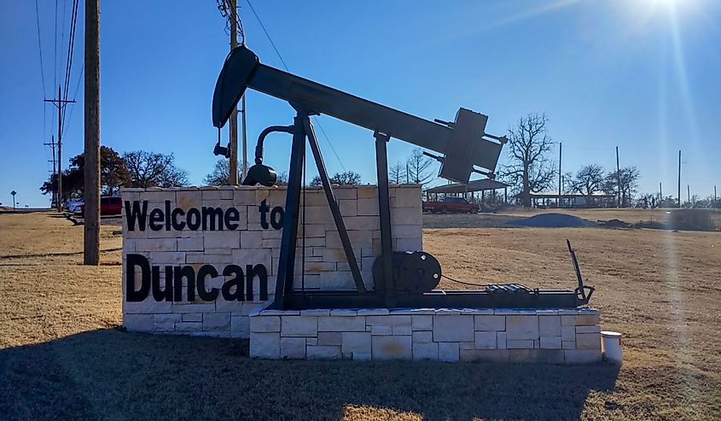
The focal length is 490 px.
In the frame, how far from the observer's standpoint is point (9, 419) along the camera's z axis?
3.03 meters

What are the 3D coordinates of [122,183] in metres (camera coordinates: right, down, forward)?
(-21.44, -2.46, 44.19)

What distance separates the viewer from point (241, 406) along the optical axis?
10.8 ft

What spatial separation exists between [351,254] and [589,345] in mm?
2248

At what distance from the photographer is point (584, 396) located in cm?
355

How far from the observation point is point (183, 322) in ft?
17.3

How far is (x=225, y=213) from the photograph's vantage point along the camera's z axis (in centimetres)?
532

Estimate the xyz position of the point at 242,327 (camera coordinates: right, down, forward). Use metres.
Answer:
(-1.26, 1.25, 5.23)

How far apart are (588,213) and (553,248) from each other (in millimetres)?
28144

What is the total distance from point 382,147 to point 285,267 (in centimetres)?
147

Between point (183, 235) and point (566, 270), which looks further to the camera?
point (566, 270)

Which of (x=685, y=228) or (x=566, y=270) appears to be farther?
(x=685, y=228)

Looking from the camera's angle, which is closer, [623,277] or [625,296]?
[625,296]

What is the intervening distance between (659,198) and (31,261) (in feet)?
230

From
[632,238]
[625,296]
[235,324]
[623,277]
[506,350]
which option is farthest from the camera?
[632,238]

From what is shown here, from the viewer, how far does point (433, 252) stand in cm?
1276

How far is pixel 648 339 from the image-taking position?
512 centimetres

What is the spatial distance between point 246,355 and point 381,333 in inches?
49.7

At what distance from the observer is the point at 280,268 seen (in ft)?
15.1

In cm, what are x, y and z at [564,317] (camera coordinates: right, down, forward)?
(177, 92, 425)

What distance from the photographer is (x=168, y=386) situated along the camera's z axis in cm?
361

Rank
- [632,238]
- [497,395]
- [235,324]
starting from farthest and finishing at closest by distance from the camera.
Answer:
1. [632,238]
2. [235,324]
3. [497,395]

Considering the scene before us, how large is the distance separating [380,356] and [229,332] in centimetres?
186
